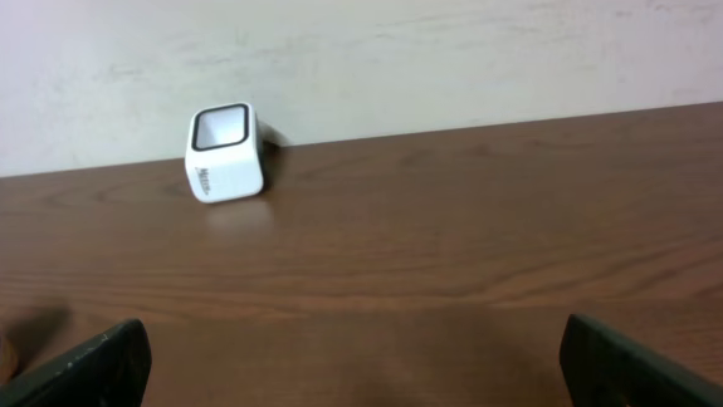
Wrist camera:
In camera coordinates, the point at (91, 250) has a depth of 0.446 metres.
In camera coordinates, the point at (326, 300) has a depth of 0.332 metres.
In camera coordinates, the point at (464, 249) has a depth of 0.362 metres.
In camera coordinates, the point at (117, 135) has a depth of 0.629 metres.
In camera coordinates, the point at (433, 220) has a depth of 0.405 metres.
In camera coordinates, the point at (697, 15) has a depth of 0.504 metres.
